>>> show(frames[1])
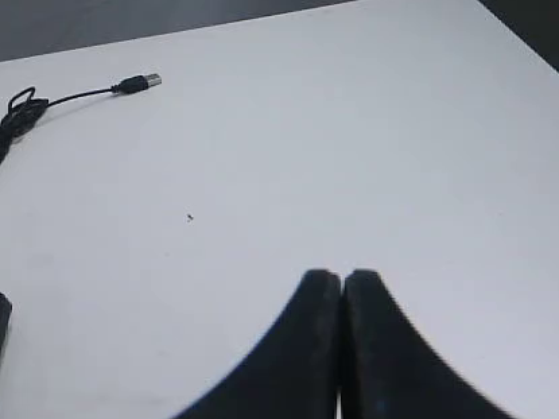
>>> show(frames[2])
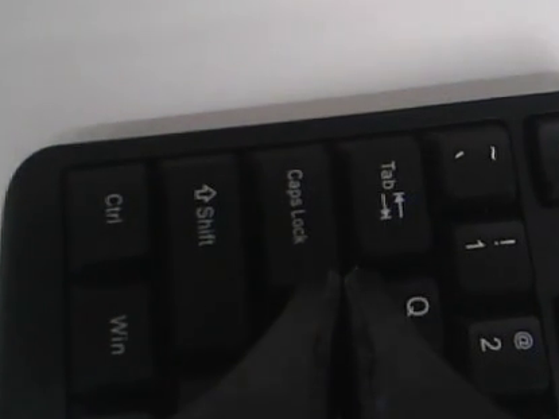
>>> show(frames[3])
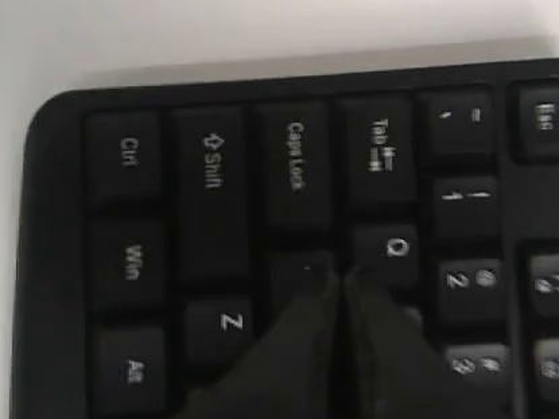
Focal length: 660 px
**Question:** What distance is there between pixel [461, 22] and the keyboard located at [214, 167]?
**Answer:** 7.6 cm

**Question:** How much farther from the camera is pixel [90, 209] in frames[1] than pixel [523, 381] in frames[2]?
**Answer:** 31.3 cm

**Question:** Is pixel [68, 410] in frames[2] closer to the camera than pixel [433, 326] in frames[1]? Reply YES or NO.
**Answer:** YES

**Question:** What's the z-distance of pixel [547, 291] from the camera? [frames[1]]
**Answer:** 33.1 cm

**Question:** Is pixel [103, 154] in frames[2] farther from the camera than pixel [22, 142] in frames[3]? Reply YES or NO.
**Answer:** NO

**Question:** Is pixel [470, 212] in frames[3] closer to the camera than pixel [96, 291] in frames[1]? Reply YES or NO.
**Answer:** YES

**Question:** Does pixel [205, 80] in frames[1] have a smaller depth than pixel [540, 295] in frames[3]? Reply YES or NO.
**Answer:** NO

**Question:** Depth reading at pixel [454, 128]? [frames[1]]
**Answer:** 45.3 cm

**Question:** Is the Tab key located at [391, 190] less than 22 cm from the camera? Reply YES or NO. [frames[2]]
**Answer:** YES

